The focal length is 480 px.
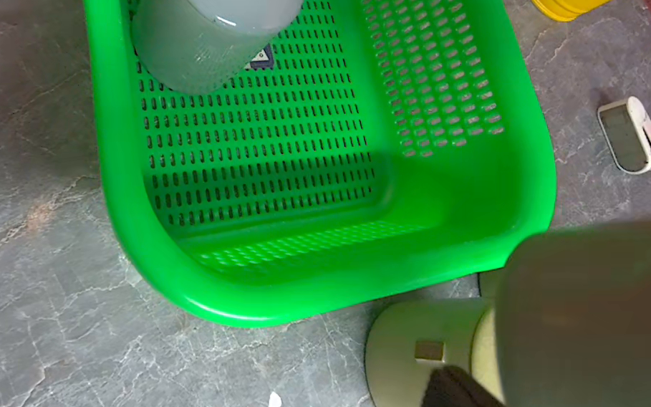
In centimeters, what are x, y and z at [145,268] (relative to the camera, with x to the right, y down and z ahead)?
(-6.8, 2.3, 17.8)

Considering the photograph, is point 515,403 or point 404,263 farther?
point 404,263

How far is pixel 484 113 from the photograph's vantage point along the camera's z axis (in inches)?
13.35

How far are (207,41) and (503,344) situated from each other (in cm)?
17.4

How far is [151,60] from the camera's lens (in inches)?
10.73

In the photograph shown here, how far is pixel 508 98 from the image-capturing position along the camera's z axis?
33.0cm

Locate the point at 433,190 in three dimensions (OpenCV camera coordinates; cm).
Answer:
(6.7, -1.1, 35.8)

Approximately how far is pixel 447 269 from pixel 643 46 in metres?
0.521

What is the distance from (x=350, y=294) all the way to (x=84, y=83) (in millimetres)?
187

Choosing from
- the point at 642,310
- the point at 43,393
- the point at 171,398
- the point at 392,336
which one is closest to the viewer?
the point at 642,310

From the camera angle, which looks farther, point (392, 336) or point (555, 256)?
point (392, 336)

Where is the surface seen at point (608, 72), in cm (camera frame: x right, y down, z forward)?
(28.4, -13.6, 59.3)

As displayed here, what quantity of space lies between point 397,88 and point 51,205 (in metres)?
0.254

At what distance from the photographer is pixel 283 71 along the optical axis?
348 mm

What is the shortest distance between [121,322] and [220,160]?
0.108 m

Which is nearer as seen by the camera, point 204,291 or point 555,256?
point 555,256

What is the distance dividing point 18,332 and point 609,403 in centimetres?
23.4

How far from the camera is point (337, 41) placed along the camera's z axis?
15.05 inches

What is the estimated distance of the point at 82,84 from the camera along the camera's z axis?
26.2 cm

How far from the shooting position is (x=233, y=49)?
9.72 inches

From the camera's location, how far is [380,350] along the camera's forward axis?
0.338 m

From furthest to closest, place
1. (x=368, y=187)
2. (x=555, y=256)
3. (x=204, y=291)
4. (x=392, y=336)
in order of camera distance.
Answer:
(x=368, y=187)
(x=392, y=336)
(x=204, y=291)
(x=555, y=256)

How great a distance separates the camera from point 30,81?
24.4cm
